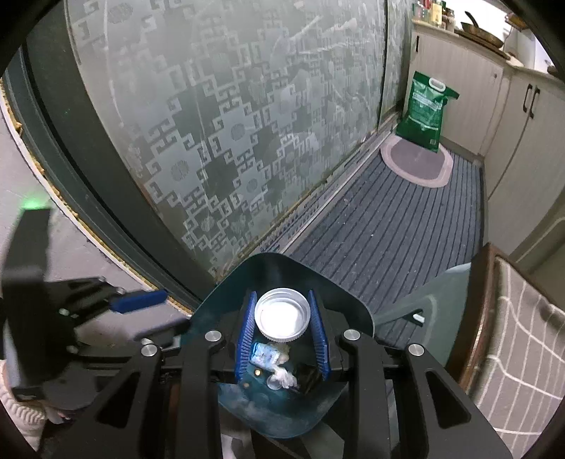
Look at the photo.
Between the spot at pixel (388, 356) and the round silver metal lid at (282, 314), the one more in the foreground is the spot at pixel (388, 356).
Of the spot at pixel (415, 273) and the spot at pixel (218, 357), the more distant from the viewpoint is the spot at pixel (415, 273).
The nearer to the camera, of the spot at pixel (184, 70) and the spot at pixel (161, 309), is the spot at pixel (184, 70).
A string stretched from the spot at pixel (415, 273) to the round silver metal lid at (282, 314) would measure 609 mm.
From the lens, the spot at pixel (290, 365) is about 454 mm away.
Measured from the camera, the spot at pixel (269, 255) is 329 mm away.
